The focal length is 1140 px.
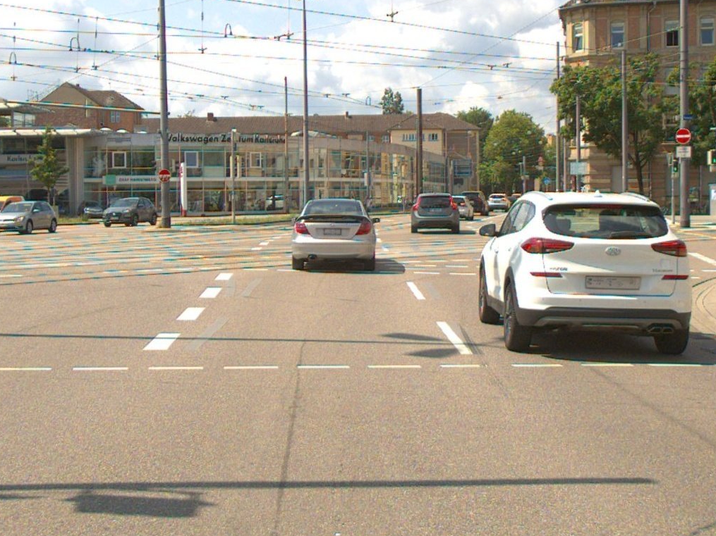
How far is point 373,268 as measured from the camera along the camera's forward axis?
74.2 feet

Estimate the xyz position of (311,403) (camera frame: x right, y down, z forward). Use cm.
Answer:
(-36, 99, 881)

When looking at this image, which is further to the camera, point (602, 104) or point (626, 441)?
point (602, 104)

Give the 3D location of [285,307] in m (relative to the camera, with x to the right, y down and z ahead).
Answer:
(-1.04, 0.54, 16.31)

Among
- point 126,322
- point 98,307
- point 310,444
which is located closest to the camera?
point 310,444

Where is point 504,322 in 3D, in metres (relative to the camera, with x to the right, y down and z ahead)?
(1.83, 0.65, 14.48)

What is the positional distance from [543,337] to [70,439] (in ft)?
18.8

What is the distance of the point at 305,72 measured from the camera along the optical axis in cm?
7571

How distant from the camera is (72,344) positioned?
1219cm

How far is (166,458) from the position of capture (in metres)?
6.75

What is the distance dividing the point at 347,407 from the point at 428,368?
222 cm

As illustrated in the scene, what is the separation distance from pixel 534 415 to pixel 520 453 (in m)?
1.32

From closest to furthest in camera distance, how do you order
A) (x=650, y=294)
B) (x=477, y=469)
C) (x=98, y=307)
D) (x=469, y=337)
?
1. (x=477, y=469)
2. (x=650, y=294)
3. (x=469, y=337)
4. (x=98, y=307)

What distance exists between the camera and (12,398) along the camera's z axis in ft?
29.0

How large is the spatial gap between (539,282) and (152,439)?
5.08 m

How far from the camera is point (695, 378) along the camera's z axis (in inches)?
411

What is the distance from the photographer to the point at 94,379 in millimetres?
9877

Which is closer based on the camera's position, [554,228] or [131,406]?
[131,406]

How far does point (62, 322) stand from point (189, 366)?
4.18 metres

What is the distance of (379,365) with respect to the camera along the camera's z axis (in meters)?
10.9

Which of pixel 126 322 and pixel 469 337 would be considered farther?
pixel 126 322

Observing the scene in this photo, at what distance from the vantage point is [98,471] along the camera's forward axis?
6523mm

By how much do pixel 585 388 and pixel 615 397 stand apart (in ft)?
1.30
